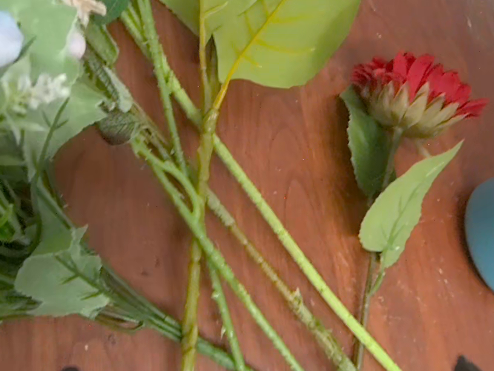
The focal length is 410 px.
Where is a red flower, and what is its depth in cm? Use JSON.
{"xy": [414, 94], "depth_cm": 28.6}
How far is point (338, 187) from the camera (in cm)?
30.3
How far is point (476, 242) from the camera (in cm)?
32.1
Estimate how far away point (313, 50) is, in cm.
26.6
